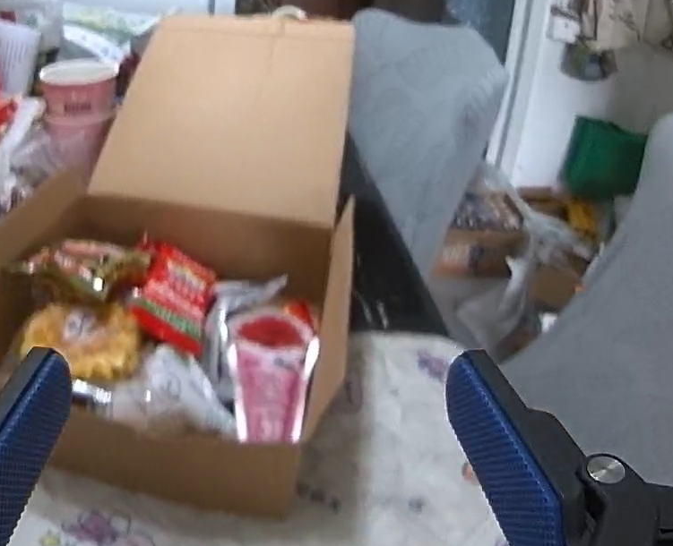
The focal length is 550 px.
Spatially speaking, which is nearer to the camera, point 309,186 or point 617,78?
point 309,186

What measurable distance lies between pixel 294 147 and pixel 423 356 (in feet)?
0.729

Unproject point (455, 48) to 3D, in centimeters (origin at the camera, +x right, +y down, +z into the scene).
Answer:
(19.1, -33.5, 78.2)

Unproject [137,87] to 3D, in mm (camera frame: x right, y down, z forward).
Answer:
(-202, -189, 515)

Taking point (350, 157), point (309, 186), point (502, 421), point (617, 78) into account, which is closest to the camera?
point (502, 421)

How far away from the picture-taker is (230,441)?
277 mm

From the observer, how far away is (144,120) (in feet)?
1.637

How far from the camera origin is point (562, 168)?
7.158 feet

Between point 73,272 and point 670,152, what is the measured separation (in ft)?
2.172

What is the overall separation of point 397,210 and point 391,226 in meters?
0.109

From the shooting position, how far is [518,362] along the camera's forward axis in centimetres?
75.1

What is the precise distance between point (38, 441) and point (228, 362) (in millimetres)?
300

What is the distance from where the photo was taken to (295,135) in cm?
50.4

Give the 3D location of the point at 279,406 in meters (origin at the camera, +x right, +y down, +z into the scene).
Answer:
(-0.038, 0.094, 0.377)

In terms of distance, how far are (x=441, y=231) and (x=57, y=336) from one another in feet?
1.786

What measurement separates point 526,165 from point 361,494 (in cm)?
203.2

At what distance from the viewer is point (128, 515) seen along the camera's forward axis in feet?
1.016

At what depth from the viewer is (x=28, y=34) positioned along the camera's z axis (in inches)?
21.85

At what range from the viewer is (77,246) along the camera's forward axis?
39.4 centimetres

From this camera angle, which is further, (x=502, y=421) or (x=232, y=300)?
(x=232, y=300)

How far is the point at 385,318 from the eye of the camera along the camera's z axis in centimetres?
52.2

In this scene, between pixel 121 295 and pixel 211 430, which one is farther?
pixel 121 295

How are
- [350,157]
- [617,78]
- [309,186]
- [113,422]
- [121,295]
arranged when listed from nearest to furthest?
[113,422], [121,295], [309,186], [350,157], [617,78]
